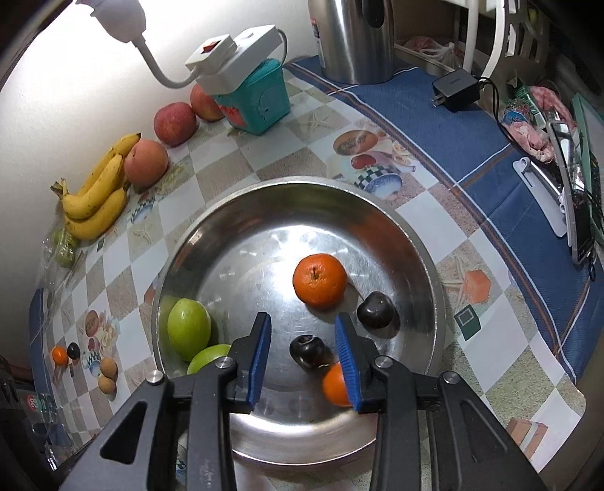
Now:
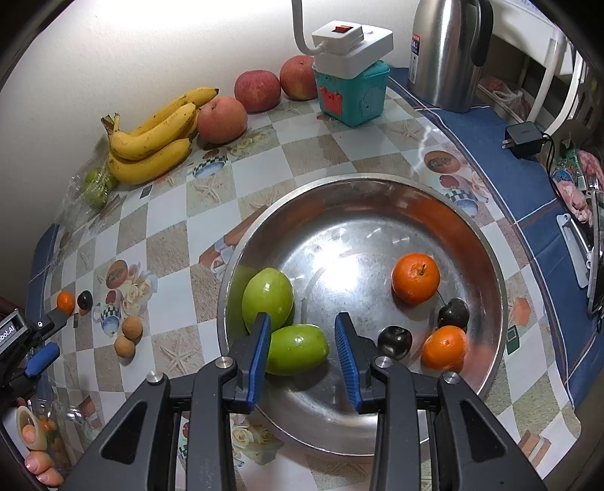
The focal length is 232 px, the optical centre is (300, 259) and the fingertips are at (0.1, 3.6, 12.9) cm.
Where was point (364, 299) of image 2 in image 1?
[276, 310]
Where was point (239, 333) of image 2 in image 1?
[176, 360]
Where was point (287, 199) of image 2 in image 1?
[191, 229]
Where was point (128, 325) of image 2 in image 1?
[103, 365]
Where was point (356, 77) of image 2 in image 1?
[239, 87]
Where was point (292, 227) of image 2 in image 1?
[203, 253]
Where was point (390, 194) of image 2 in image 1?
[288, 196]
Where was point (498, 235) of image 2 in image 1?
[431, 204]
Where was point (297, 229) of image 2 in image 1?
[208, 253]
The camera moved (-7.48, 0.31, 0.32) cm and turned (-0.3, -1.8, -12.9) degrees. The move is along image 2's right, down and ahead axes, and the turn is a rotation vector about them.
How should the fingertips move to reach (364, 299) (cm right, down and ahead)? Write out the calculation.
In image 1: (276, 310)
Lens distortion: small
With the camera's turn undone = (276, 310) rotated by (0.3, 1.8, 12.9) degrees = (273, 303)
Parallax in x = 273 - 364 = -91 px
Pixels from centre = 273 - 300 = -27 px
Depth = (focal length × move right - pixels from centre × move ahead) / parallax = (232 × (-7.48) - (-27) × 0.32) / (-91) = (-1735.36 - (-8.64)) / (-91) = -1726.72 / (-91) = 19.0 cm
Right of the camera ≈ 5.4 cm
Down from the camera ≈ 3.4 cm
Offset = (right, down, depth) - fingertips = (5.4, 3.4, 19.0) - (0.1, 3.6, 12.9) = (5.3, -0.2, 6.1) cm
Between the fingers? no
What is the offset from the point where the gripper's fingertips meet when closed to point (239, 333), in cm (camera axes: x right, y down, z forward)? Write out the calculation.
In image 1: (176, 360)
Lens distortion: too large to triangulate
Depth by eye ≈ 16.8 cm
Right of the camera ≈ -4.7 cm
Down from the camera ≈ 5.7 cm
Offset = (right, down, depth) - fingertips = (-4.7, 5.7, 16.8) - (0.1, 3.6, 12.9) = (-4.8, 2.1, 3.9) cm
Between the fingers? no
